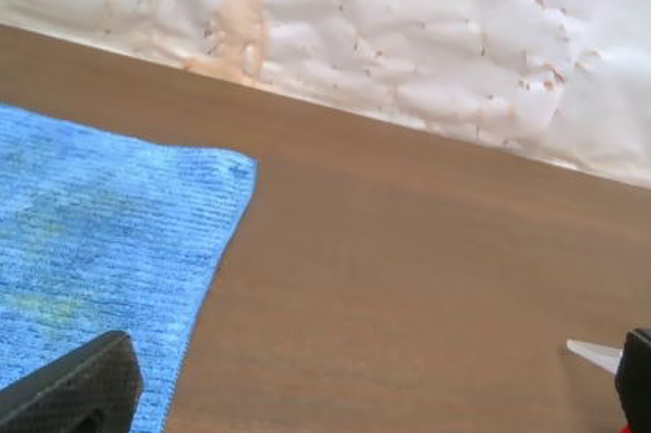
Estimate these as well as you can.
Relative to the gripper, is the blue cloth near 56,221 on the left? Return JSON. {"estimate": true}
